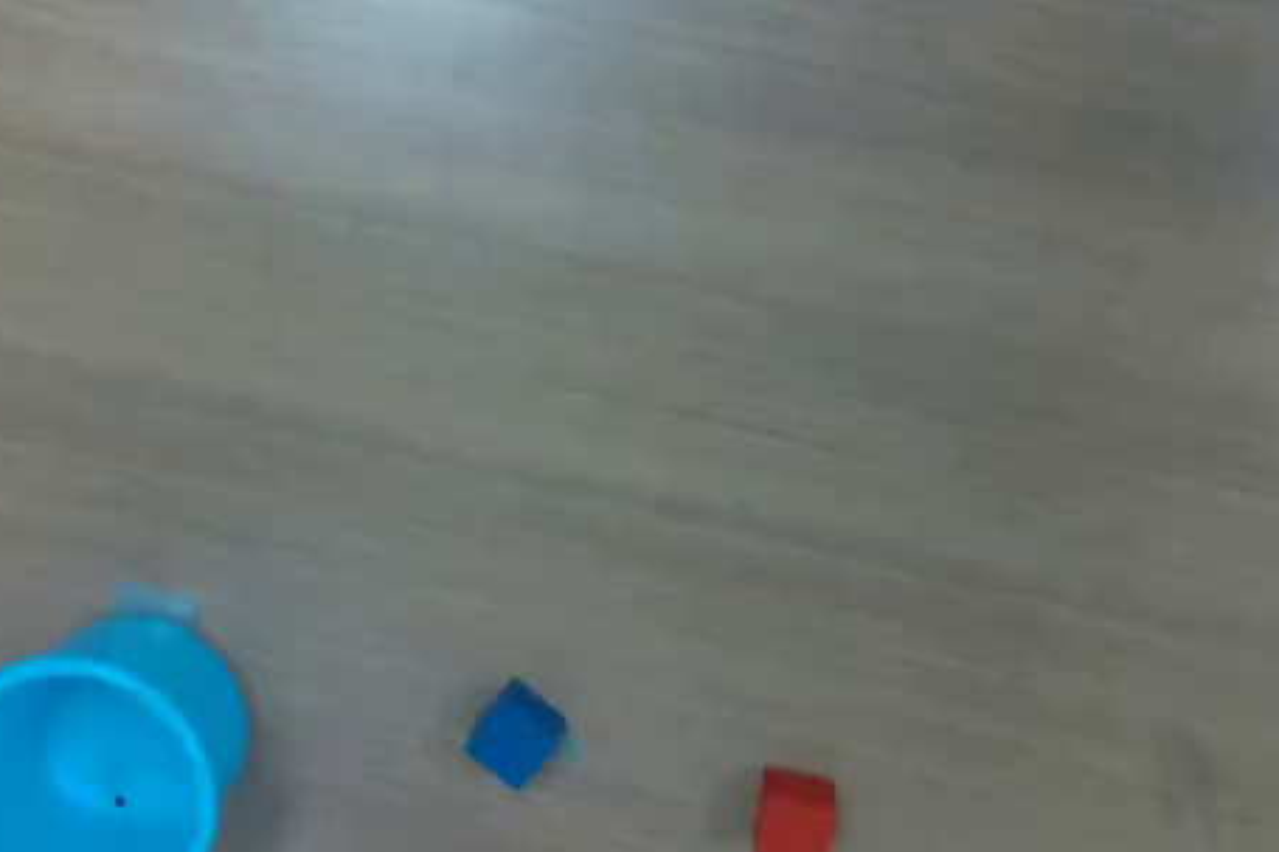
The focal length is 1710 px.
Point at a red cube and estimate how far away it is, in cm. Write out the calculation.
Location: (799, 811)
Edges: (756, 811), (836, 825)
Size in the image = √((836 − 756)² + (825 − 811)²) = 81 px
True size ≈ 2.8 cm
Depth = focal length × true size ÷ size in the image = 1710 × 2.8 ÷ 81 = 59.1 cm
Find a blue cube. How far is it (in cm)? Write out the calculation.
Location: (518, 732)
Edges: (489, 768), (544, 700)
Size in the image = √((544 − 489)² + (768 − 700)²) = 87 px
True size ≈ 3.1 cm
Depth = focal length × true size ÷ size in the image = 1710 × 3.1 ÷ 87 = 60.9 cm
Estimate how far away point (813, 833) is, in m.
0.605
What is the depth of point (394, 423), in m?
0.619
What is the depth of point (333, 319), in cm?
61.3
